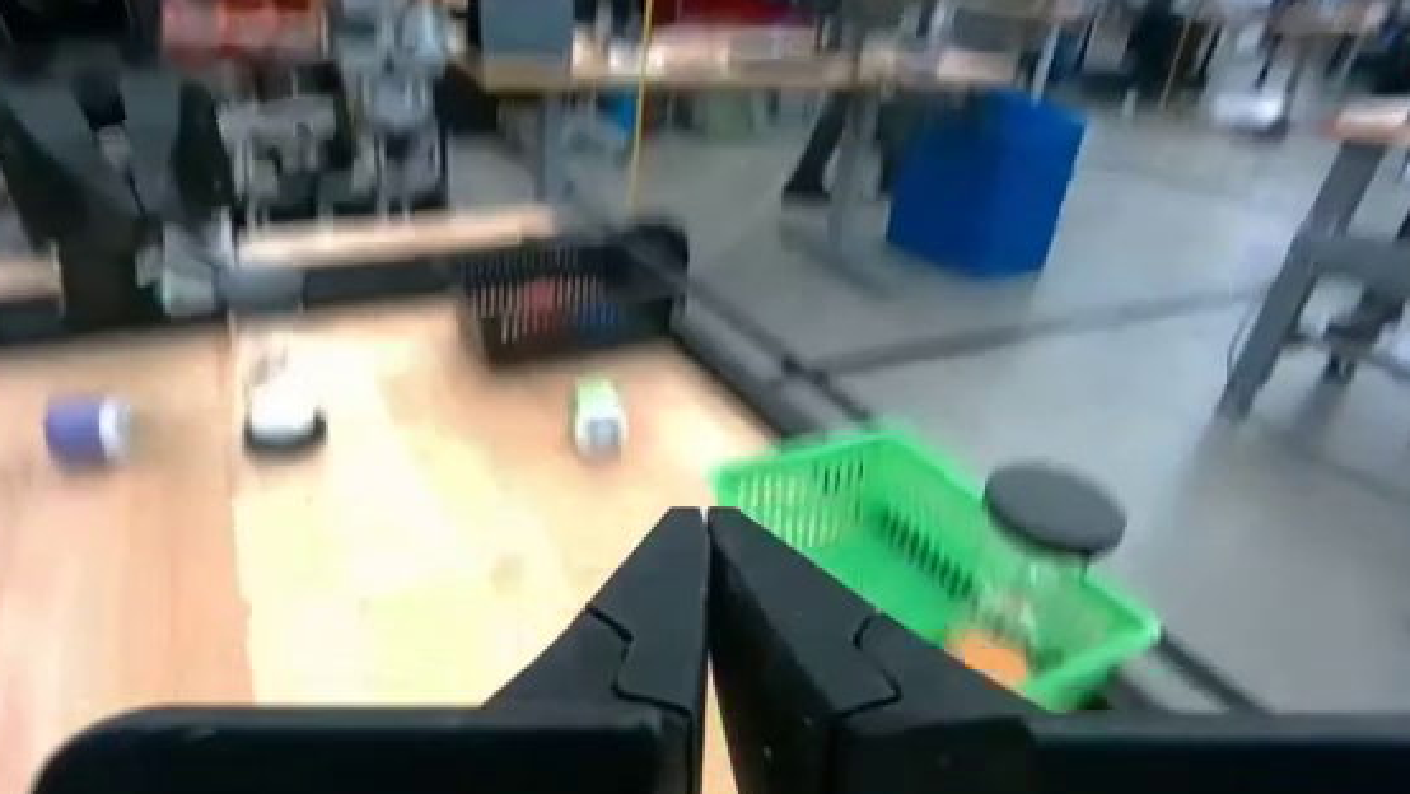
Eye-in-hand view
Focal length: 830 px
Which direction, right or left in the image, do you nudge the blue block at pixel (988, 166) to move it nearer the small blue-capped cylinder at pixel (85, 423)?
A: right
B: left
Answer: B: left
Trading the positions of the small blue-capped cylinder at pixel (85, 423) and the blue block at pixel (988, 166), which of them, the blue block at pixel (988, 166) or the small blue-capped cylinder at pixel (85, 423), moves to the left?
A: the blue block
B: the small blue-capped cylinder
Answer: A: the blue block
If you set aside whichever of the small blue-capped cylinder at pixel (85, 423) and the blue block at pixel (988, 166) is farther from the camera, is the blue block at pixel (988, 166) what remains?
A: yes
B: no
Answer: B: no
If you could just squeeze the small blue-capped cylinder at pixel (85, 423) through an opening, would the blue block at pixel (988, 166) make it through that same opening?
A: yes
B: no
Answer: B: no
